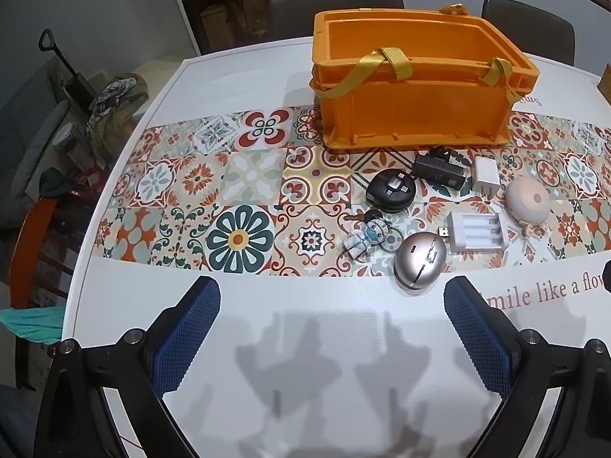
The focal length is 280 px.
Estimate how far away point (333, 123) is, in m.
0.378
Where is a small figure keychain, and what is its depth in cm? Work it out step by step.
Location: (374, 231)
Edge pixels: (351, 258), (382, 216)
Size in pixels = sqrt((382 - 351)^2 + (258 - 216)^2) = 52 px
Physical size ≈ 5.8 cm
Depth = focal length * physical size / size in pixels = 280 * 5.8 / 52 = 31.2 cm
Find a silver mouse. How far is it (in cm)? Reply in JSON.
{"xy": [421, 255], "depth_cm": 27.0}
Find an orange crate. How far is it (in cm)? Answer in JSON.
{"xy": [444, 105], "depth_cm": 32.3}
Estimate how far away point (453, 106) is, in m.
0.323
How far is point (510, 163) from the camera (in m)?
0.359
